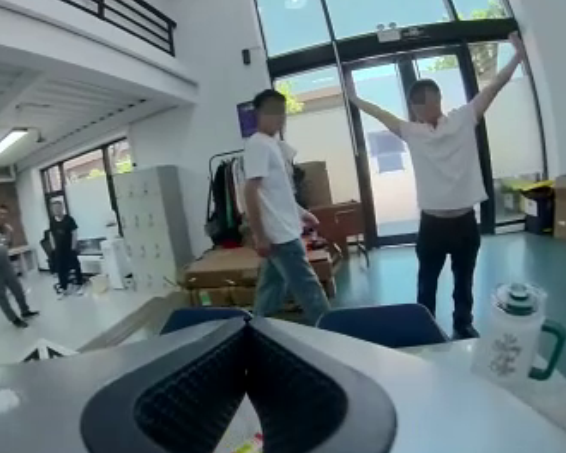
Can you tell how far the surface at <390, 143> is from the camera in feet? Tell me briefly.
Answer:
Maybe 9.8 ft.
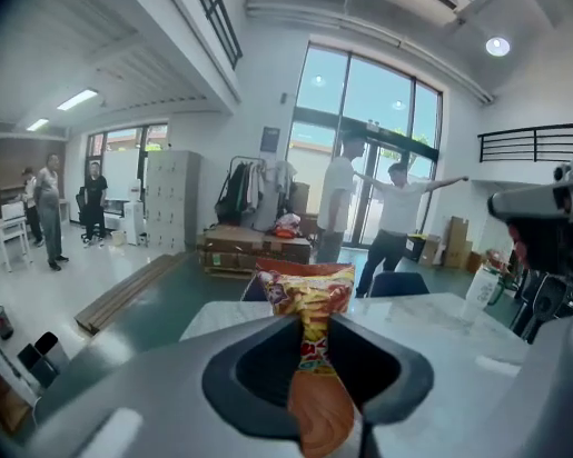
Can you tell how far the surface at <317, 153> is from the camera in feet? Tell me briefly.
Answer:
Maybe 9.8 ft.
